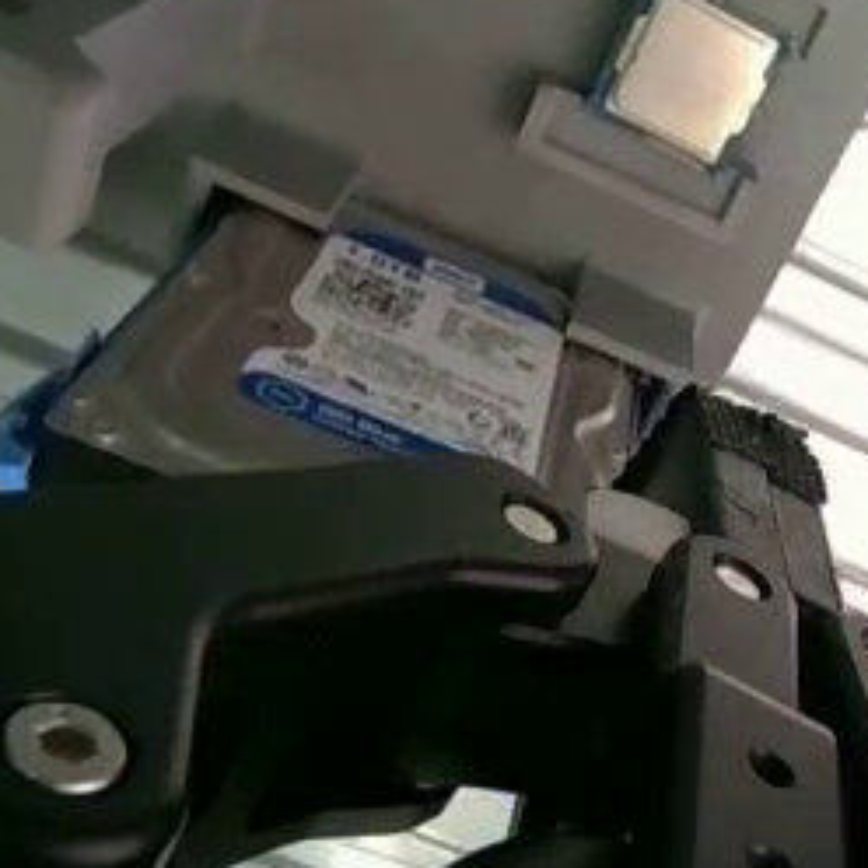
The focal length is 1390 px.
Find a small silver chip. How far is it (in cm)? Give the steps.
Pixel: (691, 75)
Edge pixels: (624, 39), (754, 108)
Size in the image = √((754 − 624)² + (108 − 39)²) = 147 px
Physical size ≈ 3.4 cm
Depth = focal length × physical size / size in the image = 1390 × 3.4 / 147 = 32.1 cm
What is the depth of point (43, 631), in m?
0.080
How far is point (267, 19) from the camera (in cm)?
33.1
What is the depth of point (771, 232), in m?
0.355
